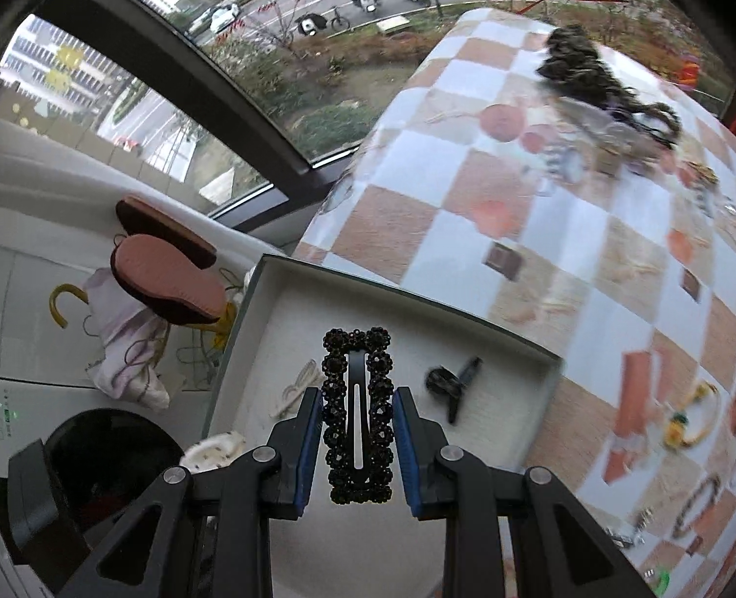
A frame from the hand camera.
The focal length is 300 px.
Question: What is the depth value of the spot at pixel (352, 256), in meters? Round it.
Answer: Depth: 0.23 meters.

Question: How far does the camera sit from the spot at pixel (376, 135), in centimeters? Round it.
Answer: The camera is 25 centimeters from the spot at pixel (376, 135).

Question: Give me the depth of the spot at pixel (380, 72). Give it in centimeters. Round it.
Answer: It's 153 centimeters away.

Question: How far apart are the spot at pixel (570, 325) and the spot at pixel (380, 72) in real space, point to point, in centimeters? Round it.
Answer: Around 201 centimeters, point to point.

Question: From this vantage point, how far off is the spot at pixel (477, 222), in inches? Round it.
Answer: Approximately 8 inches.

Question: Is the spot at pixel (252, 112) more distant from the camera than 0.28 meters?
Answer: yes

